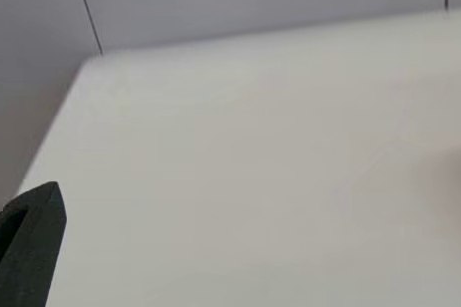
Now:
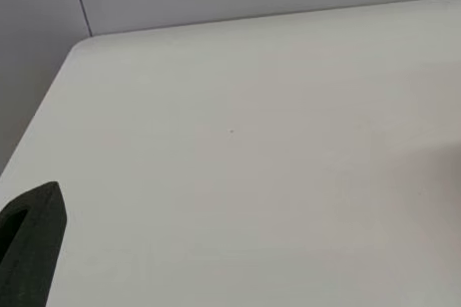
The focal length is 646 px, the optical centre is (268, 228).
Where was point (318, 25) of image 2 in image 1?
[327, 34]
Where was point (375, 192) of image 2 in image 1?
[388, 199]
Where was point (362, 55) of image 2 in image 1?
[371, 63]
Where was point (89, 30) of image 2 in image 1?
[99, 47]
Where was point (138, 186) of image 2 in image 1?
[153, 198]
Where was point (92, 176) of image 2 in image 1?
[100, 188]
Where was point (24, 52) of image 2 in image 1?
[38, 67]
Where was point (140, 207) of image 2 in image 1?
[156, 218]
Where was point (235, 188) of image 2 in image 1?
[250, 198]
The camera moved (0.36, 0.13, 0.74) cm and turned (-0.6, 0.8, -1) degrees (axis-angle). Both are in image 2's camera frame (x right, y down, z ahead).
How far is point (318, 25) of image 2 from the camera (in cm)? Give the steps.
In image 1: (327, 34)
Lens distortion: small
Without the rotation = (327, 34) rotated by (0.6, -0.8, 1) degrees = (322, 28)
Parallax in x = 322 − 318 = 4 px, too small to triangulate
Depth ≈ 67.0 cm
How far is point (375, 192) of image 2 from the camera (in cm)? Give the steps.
In image 1: (388, 199)
Lens distortion: small
Without the rotation = (388, 199) rotated by (0.6, -0.8, 1) degrees = (379, 194)
Parallax in x = 379 − 375 = 4 px, too small to triangulate
Depth ≈ 46.2 cm
